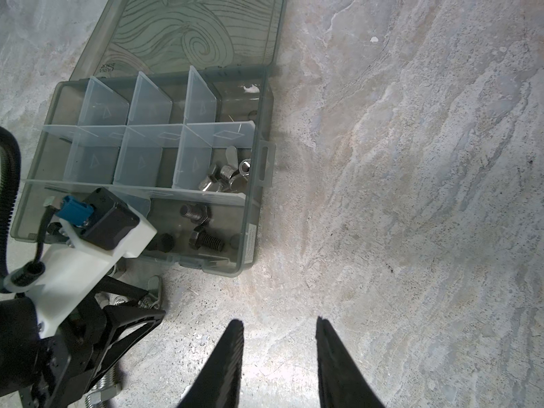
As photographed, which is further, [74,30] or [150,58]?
[74,30]

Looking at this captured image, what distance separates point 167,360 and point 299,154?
0.253 meters

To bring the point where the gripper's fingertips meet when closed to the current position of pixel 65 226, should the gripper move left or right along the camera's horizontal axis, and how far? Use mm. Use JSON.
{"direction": "left", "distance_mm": 137}

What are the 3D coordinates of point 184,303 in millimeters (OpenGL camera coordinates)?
(-97, -103, -258)

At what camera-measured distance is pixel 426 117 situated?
22.7 centimetres

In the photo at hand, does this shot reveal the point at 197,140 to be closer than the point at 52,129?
Yes

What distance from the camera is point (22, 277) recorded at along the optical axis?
14.3 cm

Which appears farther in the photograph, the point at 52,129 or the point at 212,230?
the point at 52,129

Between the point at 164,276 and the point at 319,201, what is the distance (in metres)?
0.196

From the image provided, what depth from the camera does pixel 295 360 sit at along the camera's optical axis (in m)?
0.075

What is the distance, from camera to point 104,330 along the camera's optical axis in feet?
0.595

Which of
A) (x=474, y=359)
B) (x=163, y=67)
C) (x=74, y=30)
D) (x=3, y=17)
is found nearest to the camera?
(x=474, y=359)

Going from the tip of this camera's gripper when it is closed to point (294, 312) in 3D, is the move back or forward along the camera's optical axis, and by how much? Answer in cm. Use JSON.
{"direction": "forward", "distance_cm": 13.1}

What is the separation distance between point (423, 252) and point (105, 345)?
27.3 centimetres

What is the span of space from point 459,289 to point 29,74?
69.9 cm

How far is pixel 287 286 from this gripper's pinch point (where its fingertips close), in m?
0.141

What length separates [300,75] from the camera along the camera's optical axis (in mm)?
274

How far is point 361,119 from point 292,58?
0.115m

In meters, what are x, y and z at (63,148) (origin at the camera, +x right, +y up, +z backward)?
(-0.287, 0.073, -0.322)

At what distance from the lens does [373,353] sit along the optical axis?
20.2 cm

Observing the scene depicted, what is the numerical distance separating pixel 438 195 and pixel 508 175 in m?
0.059

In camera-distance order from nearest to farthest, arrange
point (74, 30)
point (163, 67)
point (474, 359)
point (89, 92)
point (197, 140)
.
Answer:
point (474, 359)
point (197, 140)
point (89, 92)
point (163, 67)
point (74, 30)

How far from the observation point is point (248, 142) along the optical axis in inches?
10.05

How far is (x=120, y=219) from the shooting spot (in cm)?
16.9

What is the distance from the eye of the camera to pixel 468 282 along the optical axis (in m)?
0.193

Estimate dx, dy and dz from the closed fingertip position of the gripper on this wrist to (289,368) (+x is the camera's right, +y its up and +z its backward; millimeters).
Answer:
(16, -96, -123)

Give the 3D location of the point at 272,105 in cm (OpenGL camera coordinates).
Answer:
(0.1, 10.7, -26.4)
